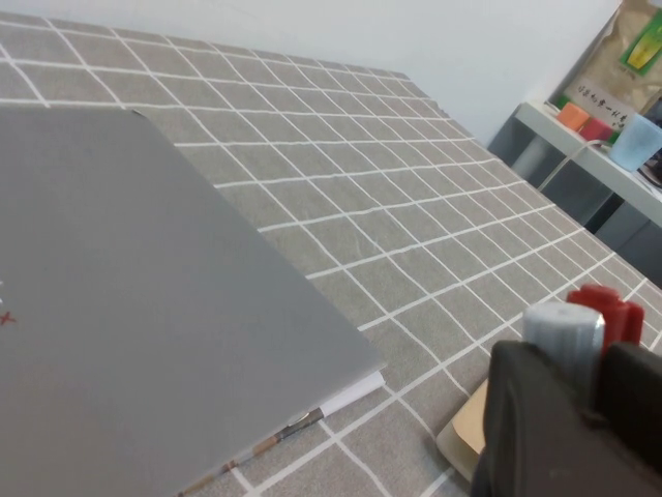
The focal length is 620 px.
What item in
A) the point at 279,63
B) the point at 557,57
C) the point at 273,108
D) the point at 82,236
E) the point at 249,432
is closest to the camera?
the point at 249,432

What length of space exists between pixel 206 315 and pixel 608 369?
0.189 metres

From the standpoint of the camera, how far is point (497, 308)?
1.352 ft

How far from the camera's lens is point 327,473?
0.238m

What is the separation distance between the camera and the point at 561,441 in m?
0.070

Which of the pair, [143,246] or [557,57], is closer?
[143,246]

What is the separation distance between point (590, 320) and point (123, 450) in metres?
0.153

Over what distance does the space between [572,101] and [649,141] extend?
0.187 metres

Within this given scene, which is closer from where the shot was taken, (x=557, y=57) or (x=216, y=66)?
(x=216, y=66)

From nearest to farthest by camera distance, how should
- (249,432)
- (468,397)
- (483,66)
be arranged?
(249,432) < (468,397) < (483,66)

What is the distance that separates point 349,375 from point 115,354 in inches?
4.09

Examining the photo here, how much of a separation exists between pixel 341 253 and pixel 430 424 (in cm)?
11.9

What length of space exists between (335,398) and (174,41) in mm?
341

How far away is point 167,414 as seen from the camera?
0.222m

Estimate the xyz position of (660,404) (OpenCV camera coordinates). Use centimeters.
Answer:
(5.0, 2.2, 9.5)

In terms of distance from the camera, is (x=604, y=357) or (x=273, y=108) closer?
(x=604, y=357)

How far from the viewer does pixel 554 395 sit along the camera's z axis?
0.087 m

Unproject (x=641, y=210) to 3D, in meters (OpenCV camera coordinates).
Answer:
(0.508, -0.074, 1.012)

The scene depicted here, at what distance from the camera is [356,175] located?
0.466m

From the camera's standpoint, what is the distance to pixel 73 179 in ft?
0.981

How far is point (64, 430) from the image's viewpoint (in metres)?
0.199

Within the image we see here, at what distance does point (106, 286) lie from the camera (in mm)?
255

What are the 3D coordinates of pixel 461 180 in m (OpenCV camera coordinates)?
(0.125, -0.069, 0.571)
